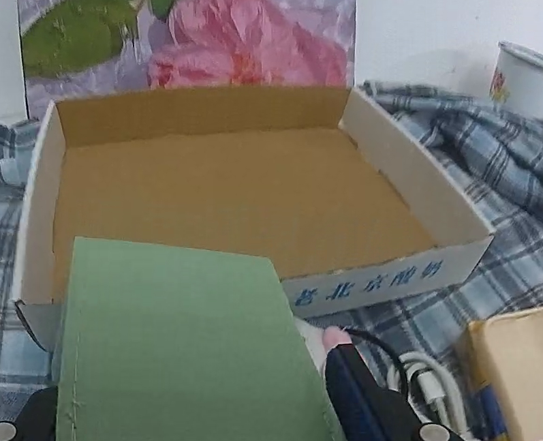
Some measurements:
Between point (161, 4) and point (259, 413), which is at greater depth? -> The more distant is point (161, 4).
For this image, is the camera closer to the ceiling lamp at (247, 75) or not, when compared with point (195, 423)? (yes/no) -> I don't see any ceiling lamp in this image.
